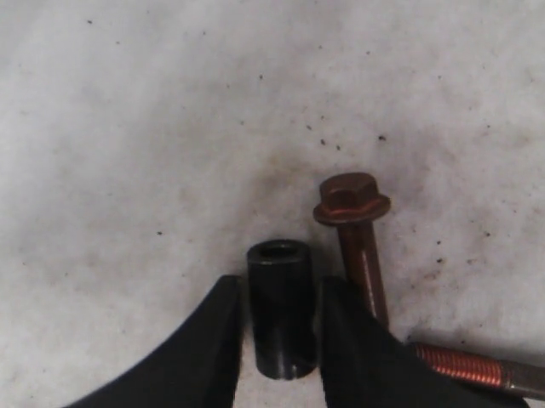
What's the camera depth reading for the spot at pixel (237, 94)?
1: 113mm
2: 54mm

1: 113mm

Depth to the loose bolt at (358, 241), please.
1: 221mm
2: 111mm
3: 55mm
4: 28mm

2: 111mm

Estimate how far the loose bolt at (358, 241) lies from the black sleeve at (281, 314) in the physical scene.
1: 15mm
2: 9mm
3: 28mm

3: 28mm

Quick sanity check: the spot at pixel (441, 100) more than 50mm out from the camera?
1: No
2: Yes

2: Yes

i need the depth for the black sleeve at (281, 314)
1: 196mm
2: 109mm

2: 109mm

